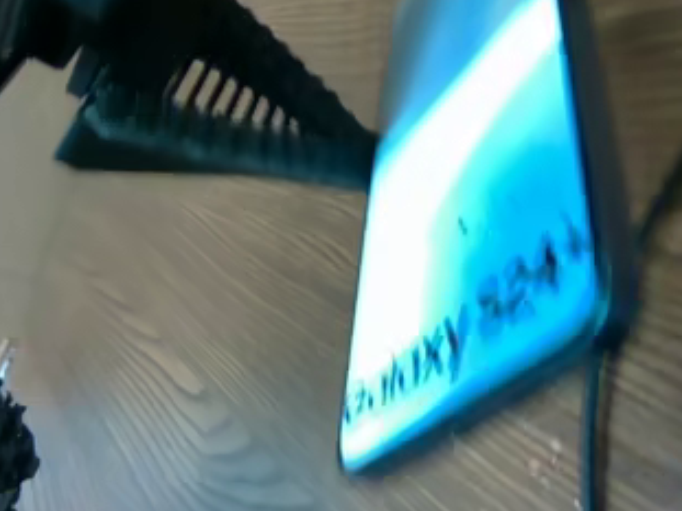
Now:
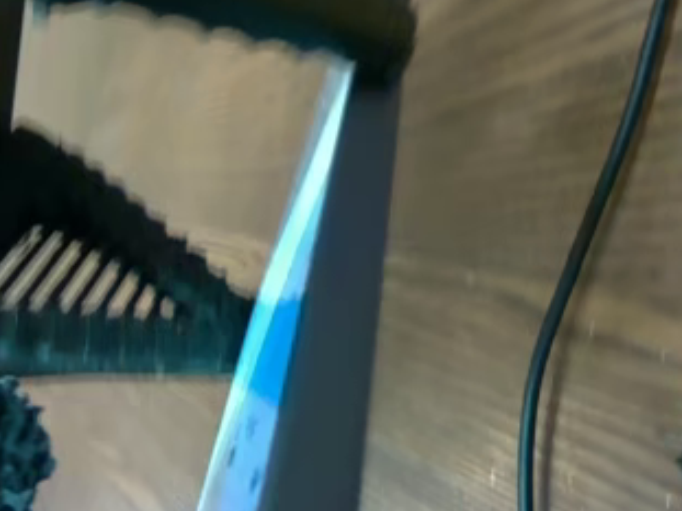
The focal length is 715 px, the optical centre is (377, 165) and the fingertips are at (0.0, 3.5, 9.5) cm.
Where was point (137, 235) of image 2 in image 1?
[285, 71]
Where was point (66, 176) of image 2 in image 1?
[226, 11]
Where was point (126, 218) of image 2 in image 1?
[275, 54]
